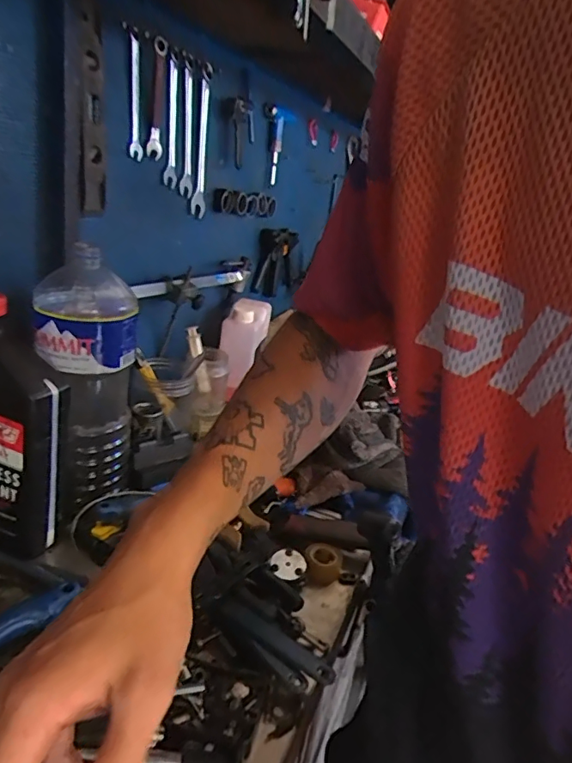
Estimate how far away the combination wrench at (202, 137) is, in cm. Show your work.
Edges: (204, 62), (197, 219)
Actual span across the line of sight ≈ 24.7 cm
Span in pixels = √((204 - 197)² + (219 - 62)²) = 157 px
Focal length ≈ 510 px
Distance from the camera = focal length × actual span / span in pixels = 510 × 24.7 / 157 = 80.2 cm
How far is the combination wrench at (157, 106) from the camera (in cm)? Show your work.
Edges: (159, 35), (153, 160)
Actual span across the line of sight ≈ 16.7 cm
Span in pixels = √((159 - 153)² + (160 - 35)²) = 125 px
Distance from the camera = focal length × actual span / span in pixels = 510 × 16.7 / 125 = 68.1 cm
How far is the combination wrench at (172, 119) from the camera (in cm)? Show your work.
Edges: (171, 49), (169, 189)
Actual span across the line of sight ≈ 19.8 cm
Span in pixels = √((171 - 169)² + (189 - 49)²) = 140 px
Distance from the camera = focal length × actual span / span in pixels = 510 × 19.8 / 140 = 72.1 cm
